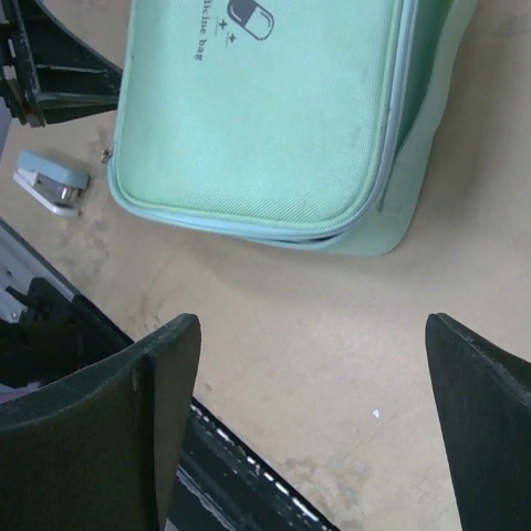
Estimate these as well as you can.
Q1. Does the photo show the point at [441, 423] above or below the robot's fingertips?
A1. Below

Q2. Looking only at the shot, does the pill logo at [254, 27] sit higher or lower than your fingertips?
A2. Higher

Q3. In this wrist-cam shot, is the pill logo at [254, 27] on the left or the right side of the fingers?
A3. Left

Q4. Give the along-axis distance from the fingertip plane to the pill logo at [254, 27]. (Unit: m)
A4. 0.211 metres

